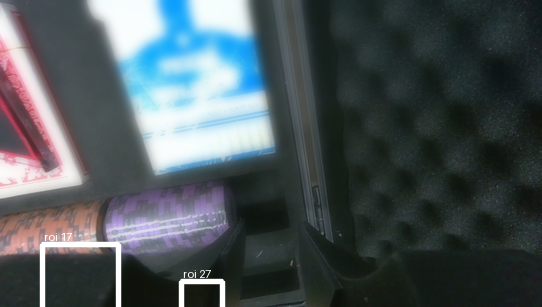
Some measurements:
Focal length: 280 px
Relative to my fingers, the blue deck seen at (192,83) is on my left.
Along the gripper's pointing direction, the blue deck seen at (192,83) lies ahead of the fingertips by 3.8 centimeters.
